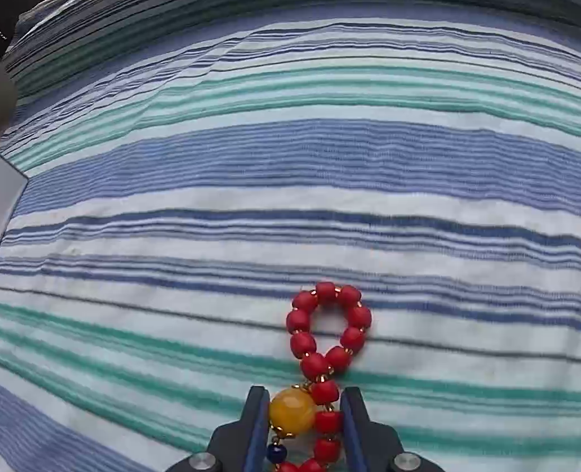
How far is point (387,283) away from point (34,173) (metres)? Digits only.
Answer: 0.357
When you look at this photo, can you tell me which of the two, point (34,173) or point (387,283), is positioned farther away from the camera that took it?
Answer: point (34,173)
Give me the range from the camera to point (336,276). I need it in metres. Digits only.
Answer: 0.143
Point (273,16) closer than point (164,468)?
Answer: no
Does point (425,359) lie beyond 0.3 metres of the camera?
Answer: no
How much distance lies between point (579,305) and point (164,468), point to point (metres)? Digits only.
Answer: 0.199
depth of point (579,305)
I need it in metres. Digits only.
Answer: 0.107
